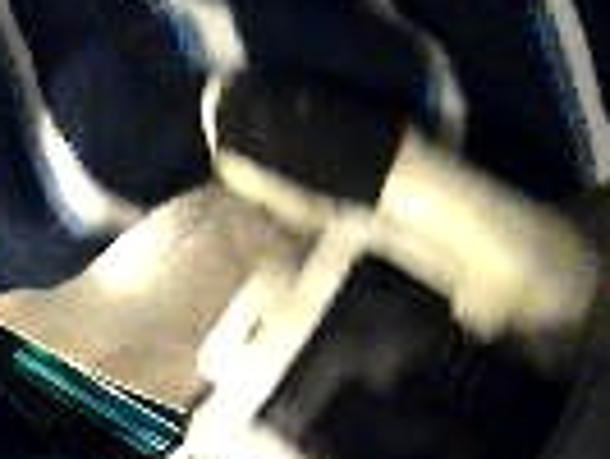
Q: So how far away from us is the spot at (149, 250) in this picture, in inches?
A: roughly 2.8 inches
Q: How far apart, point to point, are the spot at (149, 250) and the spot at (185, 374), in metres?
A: roughly 0.039 metres
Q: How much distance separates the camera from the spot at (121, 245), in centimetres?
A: roughly 7.1 centimetres
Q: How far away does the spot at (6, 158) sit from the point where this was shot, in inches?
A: roughly 2.3 inches
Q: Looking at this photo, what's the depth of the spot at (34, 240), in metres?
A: roughly 0.065 metres
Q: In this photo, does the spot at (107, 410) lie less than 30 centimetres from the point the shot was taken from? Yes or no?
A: yes
